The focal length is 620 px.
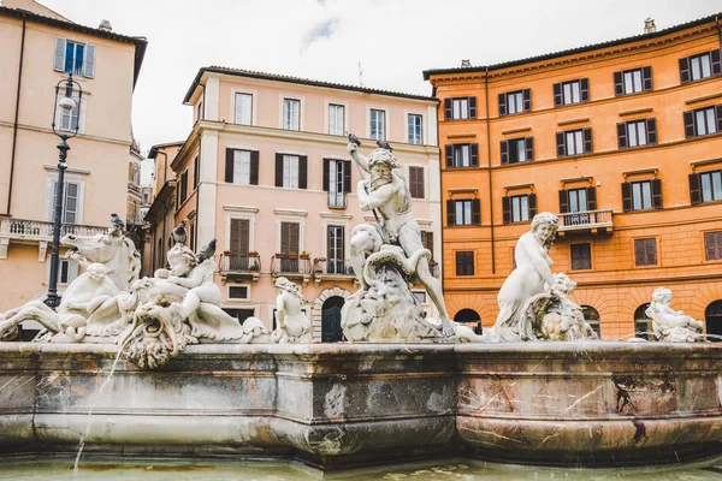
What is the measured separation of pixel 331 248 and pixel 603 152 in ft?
48.8

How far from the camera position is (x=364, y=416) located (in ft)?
14.7

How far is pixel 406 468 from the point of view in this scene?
15.3 feet

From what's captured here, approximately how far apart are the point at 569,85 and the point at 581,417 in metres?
31.9

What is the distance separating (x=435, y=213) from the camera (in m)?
34.5

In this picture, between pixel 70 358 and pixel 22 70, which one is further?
pixel 22 70

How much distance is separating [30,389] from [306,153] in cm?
2830

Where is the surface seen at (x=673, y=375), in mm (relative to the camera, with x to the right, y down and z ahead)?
(2378, 1031, 4730)

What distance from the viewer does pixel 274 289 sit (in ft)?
100

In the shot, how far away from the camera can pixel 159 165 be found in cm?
4975

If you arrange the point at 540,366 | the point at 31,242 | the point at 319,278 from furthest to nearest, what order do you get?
the point at 319,278, the point at 31,242, the point at 540,366

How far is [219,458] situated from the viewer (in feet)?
16.1

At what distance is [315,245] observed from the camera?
31.9 m

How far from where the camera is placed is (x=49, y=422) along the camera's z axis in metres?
5.01

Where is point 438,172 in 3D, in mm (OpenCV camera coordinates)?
(4384, -3840, 35094)

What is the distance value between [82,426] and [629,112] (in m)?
32.3

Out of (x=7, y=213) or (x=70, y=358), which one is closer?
(x=70, y=358)

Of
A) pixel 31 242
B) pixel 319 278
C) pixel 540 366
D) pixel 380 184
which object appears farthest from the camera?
pixel 319 278

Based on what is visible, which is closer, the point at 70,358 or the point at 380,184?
the point at 70,358

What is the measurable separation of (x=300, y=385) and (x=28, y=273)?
2500 centimetres

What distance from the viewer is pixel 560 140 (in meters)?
33.1

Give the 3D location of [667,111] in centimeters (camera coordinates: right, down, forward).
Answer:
(1527, -645, 3097)

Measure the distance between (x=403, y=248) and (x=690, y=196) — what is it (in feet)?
91.2
